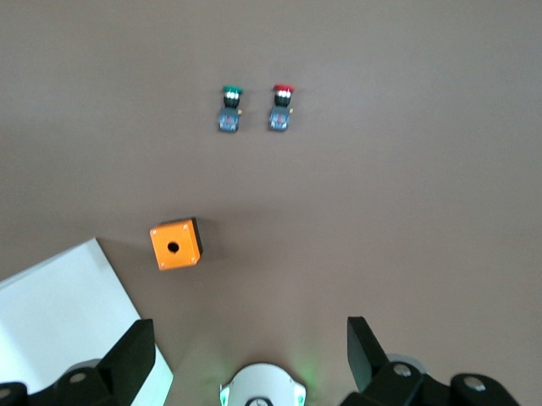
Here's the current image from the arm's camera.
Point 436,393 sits 3.9 inches from the camera.
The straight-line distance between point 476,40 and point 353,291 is 20.8 inches.
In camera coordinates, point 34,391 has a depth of 15.8 inches.
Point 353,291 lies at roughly 27.0 inches from the camera.
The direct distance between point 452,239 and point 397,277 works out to 5.3 inches.
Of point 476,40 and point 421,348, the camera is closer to point 476,40.
